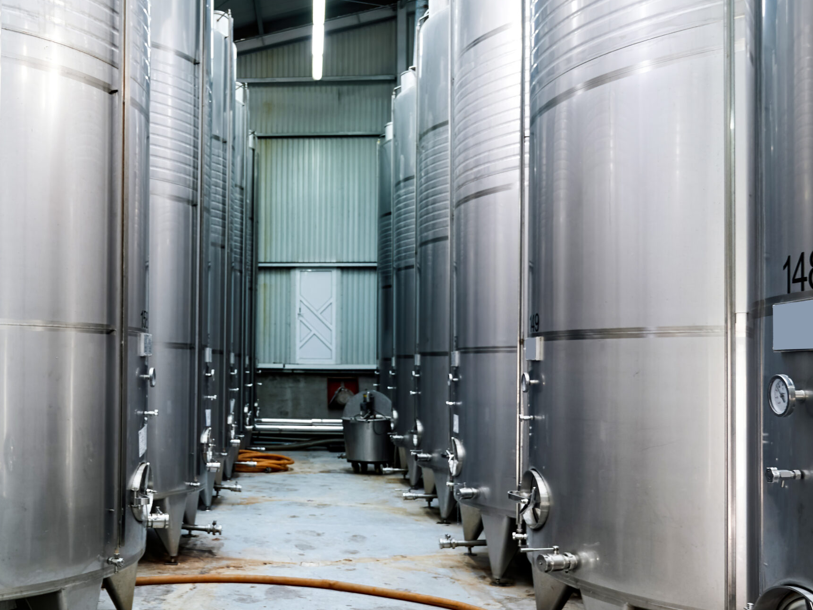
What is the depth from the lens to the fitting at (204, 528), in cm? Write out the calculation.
Edges: (181, 528), (221, 528)
True size across the view ≈ 35.2 cm
Apparent size = 221 − 181 = 40 px
Focal length ≈ 800 px
Distance = focal length × true size ÷ apparent size = 800 × 35.2 ÷ 40 = 704.0 cm
